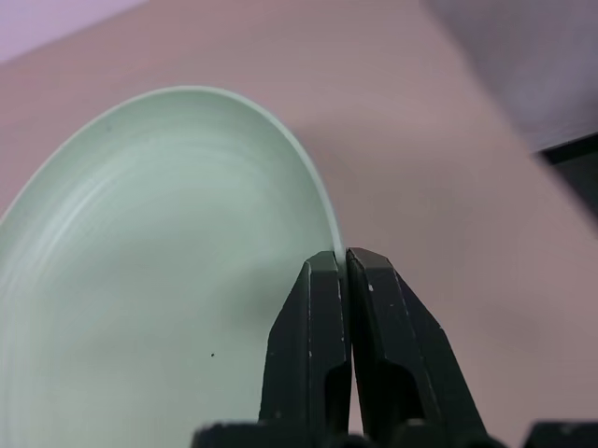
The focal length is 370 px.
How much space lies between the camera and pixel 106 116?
17.2 cm

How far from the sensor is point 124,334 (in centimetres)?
15.0

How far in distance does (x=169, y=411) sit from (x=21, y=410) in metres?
0.086

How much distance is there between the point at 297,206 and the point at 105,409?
0.111 metres

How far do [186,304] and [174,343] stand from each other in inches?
0.58

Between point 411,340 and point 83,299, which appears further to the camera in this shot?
point 83,299

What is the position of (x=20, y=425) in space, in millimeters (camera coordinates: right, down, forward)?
(-120, 89, 161)

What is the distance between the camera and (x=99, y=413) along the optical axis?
143mm

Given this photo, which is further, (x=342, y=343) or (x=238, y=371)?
(x=238, y=371)

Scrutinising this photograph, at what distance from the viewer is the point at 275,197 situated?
13.0 cm

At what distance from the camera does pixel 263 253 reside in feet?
0.426

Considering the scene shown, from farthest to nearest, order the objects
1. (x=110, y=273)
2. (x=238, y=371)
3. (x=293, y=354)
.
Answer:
(x=110, y=273) > (x=238, y=371) > (x=293, y=354)

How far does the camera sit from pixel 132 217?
171mm

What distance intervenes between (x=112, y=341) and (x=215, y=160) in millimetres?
87

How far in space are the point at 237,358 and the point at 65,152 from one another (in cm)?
13.8

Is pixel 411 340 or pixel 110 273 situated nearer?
pixel 411 340

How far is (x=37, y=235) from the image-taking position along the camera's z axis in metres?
0.184

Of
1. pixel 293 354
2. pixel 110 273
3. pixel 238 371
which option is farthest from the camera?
pixel 110 273

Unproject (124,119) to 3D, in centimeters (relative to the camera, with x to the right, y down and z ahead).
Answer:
(-7.9, -4.9, 17.1)

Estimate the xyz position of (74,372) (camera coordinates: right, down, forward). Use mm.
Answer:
(-94, 64, 156)

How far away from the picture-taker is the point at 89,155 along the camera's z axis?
7.14 inches

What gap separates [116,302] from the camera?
0.159m

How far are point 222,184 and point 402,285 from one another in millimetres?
91
